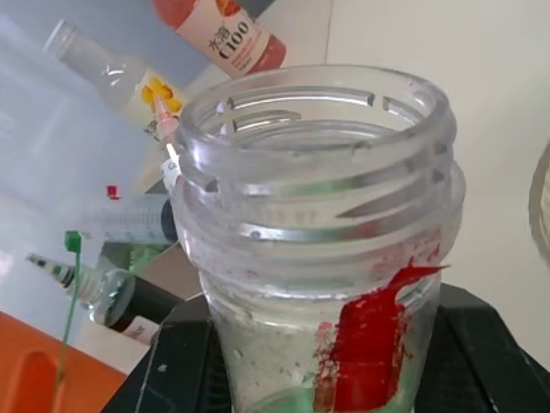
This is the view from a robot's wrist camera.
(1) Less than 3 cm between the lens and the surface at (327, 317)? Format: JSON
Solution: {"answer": false}
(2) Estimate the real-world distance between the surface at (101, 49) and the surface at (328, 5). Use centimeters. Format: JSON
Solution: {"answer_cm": 23.5}
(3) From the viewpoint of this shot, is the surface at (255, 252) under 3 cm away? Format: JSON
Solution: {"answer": false}
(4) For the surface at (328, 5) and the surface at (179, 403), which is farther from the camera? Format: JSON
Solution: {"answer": "surface at (328, 5)"}
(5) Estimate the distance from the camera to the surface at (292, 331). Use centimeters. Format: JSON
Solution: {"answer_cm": 6.6}
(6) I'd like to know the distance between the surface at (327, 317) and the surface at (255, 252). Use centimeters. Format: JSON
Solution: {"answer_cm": 1.2}
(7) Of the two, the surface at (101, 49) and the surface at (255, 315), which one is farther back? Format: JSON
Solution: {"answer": "surface at (101, 49)"}
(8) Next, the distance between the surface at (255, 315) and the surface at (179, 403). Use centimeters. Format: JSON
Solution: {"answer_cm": 1.4}
